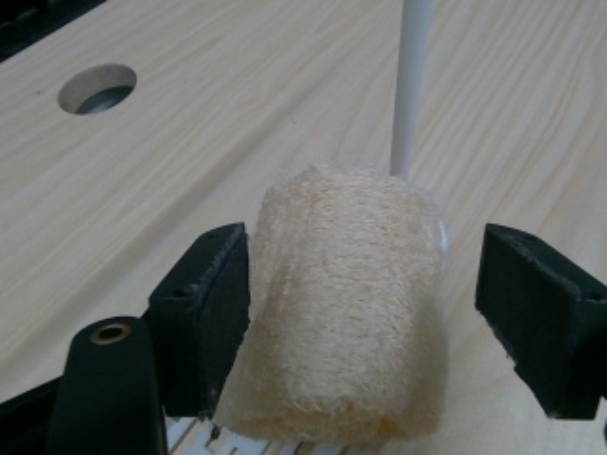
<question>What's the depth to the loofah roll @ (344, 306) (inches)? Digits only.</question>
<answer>4.6</answer>
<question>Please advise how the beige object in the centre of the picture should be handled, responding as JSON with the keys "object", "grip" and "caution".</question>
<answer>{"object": "loofah sponge", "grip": "close the jaws gently on its opposite sides", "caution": "avoid excessive force, as the fibrous material may be compressed"}</answer>
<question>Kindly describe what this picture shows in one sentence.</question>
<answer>A beige, fibrous loofah sponge is positioned between two black gripper jaws above a pale wood-grain surface, with a thin white rod behind it and a round hole in the surface at the upper left.</answer>
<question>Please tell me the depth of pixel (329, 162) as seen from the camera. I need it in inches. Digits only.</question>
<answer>8.3</answer>
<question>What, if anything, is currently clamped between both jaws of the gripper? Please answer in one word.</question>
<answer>Nothing</answer>
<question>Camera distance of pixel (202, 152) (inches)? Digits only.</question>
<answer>8.9</answer>
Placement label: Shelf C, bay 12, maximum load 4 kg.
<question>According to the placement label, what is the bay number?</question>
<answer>The bay number is 12.</answer>
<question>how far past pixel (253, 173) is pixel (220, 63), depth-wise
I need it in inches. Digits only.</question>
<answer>2.1</answer>
